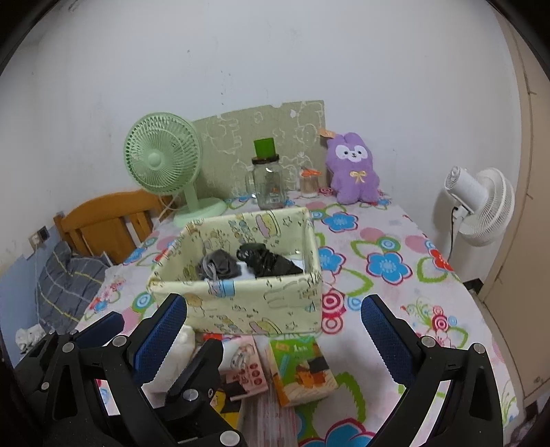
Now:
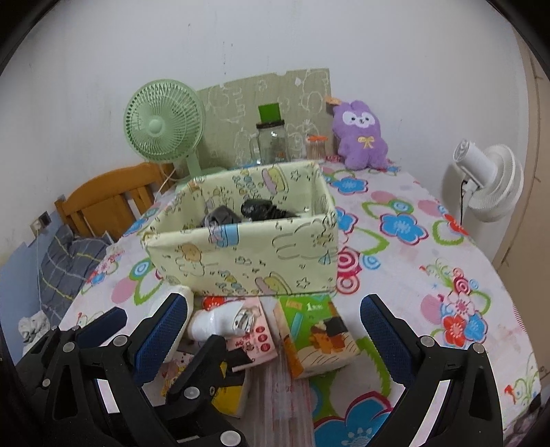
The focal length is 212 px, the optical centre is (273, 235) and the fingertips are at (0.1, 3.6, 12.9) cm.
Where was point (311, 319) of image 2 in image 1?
[297, 359]
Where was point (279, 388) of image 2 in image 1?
[270, 415]
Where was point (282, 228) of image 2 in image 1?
[272, 286]
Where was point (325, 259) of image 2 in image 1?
[310, 307]
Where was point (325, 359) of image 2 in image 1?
[307, 393]
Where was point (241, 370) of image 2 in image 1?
[237, 399]
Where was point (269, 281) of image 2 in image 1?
[262, 324]
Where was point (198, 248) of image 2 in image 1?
[199, 297]
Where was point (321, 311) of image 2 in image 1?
[306, 352]
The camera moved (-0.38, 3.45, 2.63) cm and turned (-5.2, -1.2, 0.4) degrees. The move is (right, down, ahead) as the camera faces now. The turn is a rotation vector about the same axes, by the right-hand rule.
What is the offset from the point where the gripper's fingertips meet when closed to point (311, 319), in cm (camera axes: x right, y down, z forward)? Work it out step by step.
Match in image 1: (297, 359)
Lens distortion: too large to triangulate
Estimated depth ≈ 16.3 cm
Right of the camera ≈ 3.1 cm
Down from the camera ≈ 6.9 cm
From the fingertips = (right, down, depth) - fingertips = (3.1, 6.9, 16.3) - (0.1, 3.6, 12.9) = (3.0, 3.3, 3.4) cm
Would the fingertips close on that exact spot? no
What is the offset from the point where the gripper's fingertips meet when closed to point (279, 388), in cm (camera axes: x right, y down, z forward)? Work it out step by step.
Match in image 1: (270, 415)
Lens distortion: too large to triangulate
Estimated depth ≈ 13.1 cm
Right of the camera ≈ 0.5 cm
Down from the camera ≈ 11.7 cm
From the fingertips = (right, down, depth) - fingertips = (0.5, 11.7, 13.1) - (0.1, 3.6, 12.9) = (0.4, 8.1, 0.2) cm
Would the fingertips close on that exact spot? no
